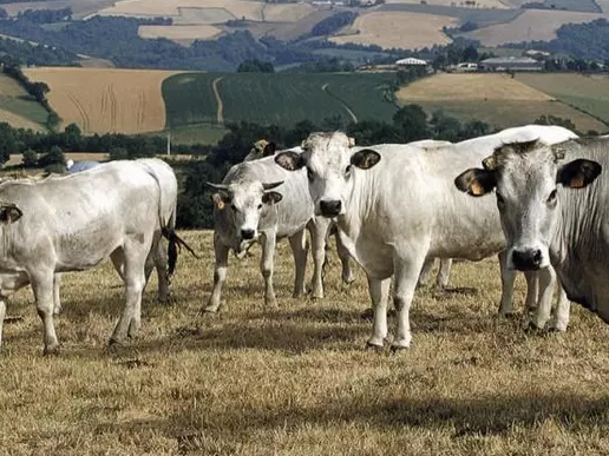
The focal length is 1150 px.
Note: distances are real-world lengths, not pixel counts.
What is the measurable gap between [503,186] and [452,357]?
14.3 ft

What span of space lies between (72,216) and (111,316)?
290 cm

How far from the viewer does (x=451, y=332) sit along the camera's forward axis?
15494 mm

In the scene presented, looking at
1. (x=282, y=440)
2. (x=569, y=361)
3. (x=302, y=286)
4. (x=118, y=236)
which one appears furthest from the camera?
(x=302, y=286)

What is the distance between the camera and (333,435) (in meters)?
10.4

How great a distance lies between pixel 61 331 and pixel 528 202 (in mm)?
9251

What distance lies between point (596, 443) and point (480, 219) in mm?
5860

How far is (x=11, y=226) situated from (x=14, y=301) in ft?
17.5

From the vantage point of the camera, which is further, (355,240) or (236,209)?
(236,209)

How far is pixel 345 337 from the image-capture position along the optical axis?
15580 mm

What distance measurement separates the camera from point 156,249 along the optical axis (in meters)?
19.1

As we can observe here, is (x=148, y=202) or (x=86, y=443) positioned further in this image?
(x=148, y=202)

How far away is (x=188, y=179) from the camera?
6087cm

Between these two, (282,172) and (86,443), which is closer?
(86,443)

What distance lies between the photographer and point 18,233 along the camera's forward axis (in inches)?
606

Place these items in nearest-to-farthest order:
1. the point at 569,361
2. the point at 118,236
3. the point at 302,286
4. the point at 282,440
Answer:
1. the point at 282,440
2. the point at 569,361
3. the point at 118,236
4. the point at 302,286

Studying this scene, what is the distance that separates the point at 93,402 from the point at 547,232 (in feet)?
17.9

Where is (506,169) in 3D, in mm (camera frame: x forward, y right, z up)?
(10043, 1781, 520)

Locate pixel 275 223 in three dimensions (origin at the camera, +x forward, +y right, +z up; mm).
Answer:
(19556, -490, 80)

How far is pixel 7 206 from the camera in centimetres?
1509

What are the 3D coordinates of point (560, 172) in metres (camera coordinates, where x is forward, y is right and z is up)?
(10.09, 2.26, 0.49)

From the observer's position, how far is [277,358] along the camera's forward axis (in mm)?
14320

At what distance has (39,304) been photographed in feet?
50.5
